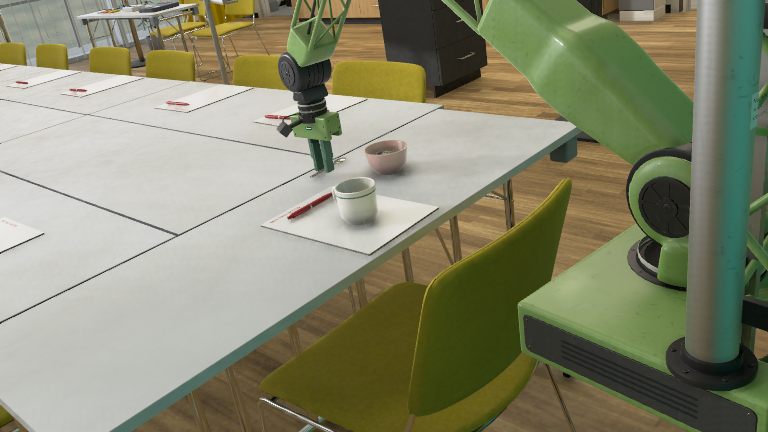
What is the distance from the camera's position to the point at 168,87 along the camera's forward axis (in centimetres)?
283.1

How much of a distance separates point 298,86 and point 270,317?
580mm

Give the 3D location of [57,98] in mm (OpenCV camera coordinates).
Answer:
(-1387, -499, 2967)

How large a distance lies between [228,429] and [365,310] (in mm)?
688

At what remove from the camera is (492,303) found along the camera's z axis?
1100 mm

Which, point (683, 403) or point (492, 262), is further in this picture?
point (492, 262)

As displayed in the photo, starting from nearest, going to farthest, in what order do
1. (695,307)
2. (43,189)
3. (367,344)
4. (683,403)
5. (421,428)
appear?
(695,307) < (683,403) < (421,428) < (367,344) < (43,189)

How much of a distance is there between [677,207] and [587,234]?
196.3cm

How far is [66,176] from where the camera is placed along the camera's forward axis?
192.8cm

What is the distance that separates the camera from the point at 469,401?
1273 mm

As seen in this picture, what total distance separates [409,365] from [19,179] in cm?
128.6

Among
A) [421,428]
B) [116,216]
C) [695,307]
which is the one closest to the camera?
[695,307]

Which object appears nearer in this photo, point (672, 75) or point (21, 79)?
point (21, 79)

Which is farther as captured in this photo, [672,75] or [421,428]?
[672,75]

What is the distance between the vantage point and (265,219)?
56.99 inches

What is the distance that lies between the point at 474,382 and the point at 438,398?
76 millimetres

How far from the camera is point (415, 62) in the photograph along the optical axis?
191.88 inches

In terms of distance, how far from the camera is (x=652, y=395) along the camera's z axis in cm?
78.6

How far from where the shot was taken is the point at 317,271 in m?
1.206

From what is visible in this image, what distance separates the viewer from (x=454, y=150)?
5.435 ft

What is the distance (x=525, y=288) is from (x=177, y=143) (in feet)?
4.186

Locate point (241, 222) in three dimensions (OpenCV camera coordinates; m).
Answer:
(-0.296, 0.014, 1.452)

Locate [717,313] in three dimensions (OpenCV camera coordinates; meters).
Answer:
(0.331, 0.097, 0.692)
